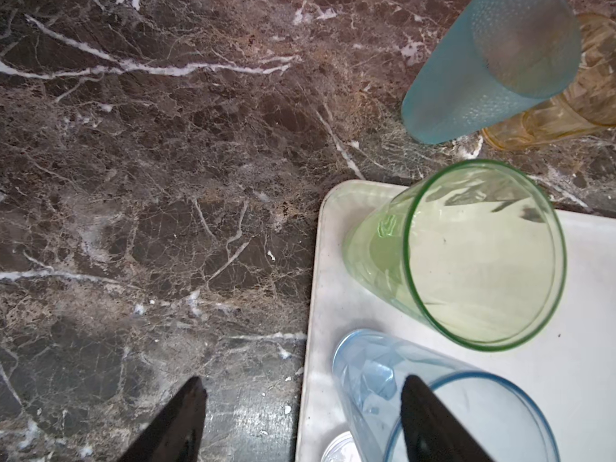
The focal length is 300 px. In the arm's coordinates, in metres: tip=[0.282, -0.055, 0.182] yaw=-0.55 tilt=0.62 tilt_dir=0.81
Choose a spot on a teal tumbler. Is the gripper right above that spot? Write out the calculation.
Teal tumbler: at (496, 65)
Going straight down, the gripper lands at: (269, 311)
Error right in the image: about 0.130 m
Error up in the image: about 0.149 m
Image right, in the arm's axes = (cos(yaw), sin(yaw)) = (cos(-0.55), sin(-0.55)) = (0.853, -0.523)
Image up, in the arm's axes = (-sin(yaw), cos(yaw)) = (0.523, 0.853)
Move = error right * image right + error up * image up = 0.130 * (0.853, -0.523) + 0.149 * (0.523, 0.853) = (0.189, 0.059) m
New position = tip + move = (0.282, -0.055) + (0.189, 0.059) = (0.471, 0.004) m
Length of the move = sqrt(0.189^2 + 0.059^2) = 0.198 m
Lined up (within 0.02 m)? 0.198 >= 0.02, so no
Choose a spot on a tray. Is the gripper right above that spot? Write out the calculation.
Tray: at (600, 369)
Going straight down, the gripper lands at: (269, 311)
Error right in the image: about 0.326 m
Error up in the image: about -0.062 m
Image right, in the arm's axes = (cos(yaw), sin(yaw)) = (cos(-0.55), sin(-0.55)) = (0.853, -0.523)
Image up, in the arm's axes = (-sin(yaw), cos(yaw)) = (0.523, 0.853)
Move = error right * image right + error up * image up = 0.326 * (0.853, -0.523) + (-0.062) * (0.523, 0.853) = (0.246, -0.223) m
New position = tip + move = (0.282, -0.055) + (0.246, -0.223) = (0.528, -0.278) m
Length of the move = sqrt(0.246^2 + (-0.223)^2) = 0.332 m
Lined up (within 0.02 m)? 0.332 >= 0.02, so no
